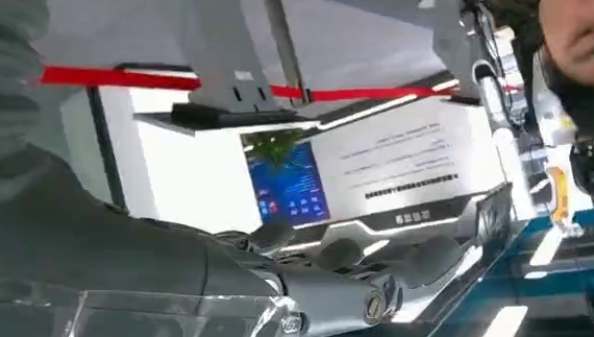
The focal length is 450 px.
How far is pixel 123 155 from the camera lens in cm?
353.0

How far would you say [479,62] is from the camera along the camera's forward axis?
6.178ft

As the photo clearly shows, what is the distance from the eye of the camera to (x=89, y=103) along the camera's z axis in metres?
3.612

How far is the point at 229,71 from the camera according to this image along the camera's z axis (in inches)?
55.23

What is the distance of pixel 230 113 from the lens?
133.4 cm

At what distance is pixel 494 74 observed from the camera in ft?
6.090

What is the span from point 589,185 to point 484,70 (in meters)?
0.666

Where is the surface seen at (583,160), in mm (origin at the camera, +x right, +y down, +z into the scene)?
(1210, -33, 1779)

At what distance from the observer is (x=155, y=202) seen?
3341 millimetres

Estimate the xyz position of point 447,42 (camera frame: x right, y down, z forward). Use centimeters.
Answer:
(115.6, -96.8, 330.5)

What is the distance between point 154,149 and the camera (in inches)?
136.84

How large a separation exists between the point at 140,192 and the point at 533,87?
2747mm

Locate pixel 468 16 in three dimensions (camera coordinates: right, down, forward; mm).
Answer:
(783, -696, 1949)

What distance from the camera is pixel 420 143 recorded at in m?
7.537
